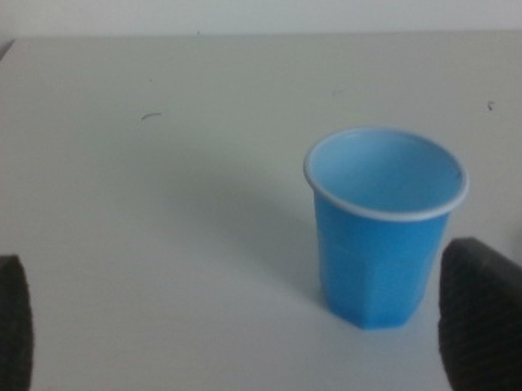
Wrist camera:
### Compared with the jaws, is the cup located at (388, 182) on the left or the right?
Right

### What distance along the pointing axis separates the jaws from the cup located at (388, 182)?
0.22 m

